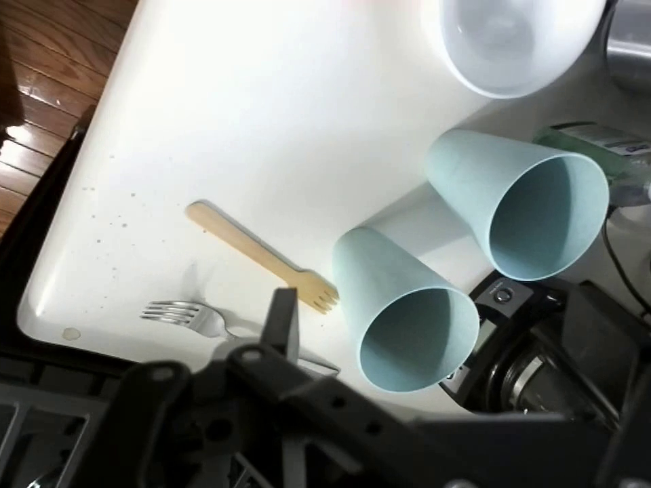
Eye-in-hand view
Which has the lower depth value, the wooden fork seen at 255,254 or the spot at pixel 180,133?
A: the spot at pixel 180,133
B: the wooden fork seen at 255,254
A
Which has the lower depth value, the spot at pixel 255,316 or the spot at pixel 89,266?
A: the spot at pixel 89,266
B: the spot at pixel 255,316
A
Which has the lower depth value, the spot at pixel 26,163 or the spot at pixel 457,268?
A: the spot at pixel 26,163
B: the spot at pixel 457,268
B
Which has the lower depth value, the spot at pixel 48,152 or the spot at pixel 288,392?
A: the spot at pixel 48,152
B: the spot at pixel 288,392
B
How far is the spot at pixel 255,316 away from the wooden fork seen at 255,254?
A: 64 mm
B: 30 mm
A
